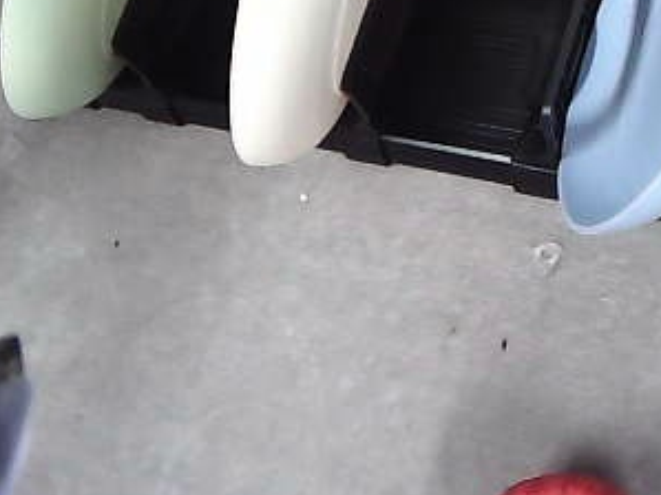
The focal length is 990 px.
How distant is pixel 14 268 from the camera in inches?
21.75

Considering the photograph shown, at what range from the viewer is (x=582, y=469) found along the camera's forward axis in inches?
16.16

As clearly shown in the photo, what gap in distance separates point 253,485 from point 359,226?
0.128 meters

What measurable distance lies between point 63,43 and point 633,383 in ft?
0.924

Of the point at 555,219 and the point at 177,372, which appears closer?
the point at 555,219

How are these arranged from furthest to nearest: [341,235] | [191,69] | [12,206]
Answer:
[12,206]
[191,69]
[341,235]

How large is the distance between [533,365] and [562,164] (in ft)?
0.288

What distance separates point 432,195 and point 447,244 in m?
0.027

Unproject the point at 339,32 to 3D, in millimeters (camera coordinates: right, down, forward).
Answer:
(3, -83, 378)

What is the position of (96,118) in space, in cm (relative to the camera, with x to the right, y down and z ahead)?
(-13.2, -7.3, 56.6)

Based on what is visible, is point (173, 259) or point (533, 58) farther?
point (173, 259)

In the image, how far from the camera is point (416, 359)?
451 millimetres

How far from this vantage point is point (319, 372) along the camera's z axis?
466 mm

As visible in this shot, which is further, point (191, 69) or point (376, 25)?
point (191, 69)

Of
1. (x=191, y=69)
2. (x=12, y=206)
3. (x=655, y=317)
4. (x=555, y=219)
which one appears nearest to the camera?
(x=655, y=317)

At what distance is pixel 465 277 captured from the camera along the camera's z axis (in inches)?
17.91

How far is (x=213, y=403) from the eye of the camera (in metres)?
0.481

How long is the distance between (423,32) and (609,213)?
0.188 m

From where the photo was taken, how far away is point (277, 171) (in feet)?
1.674

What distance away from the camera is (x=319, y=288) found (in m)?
0.480

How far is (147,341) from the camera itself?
50.6 centimetres

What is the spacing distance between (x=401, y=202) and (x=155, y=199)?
0.137 meters

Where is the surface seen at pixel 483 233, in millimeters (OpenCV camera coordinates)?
(71, -7, 459)
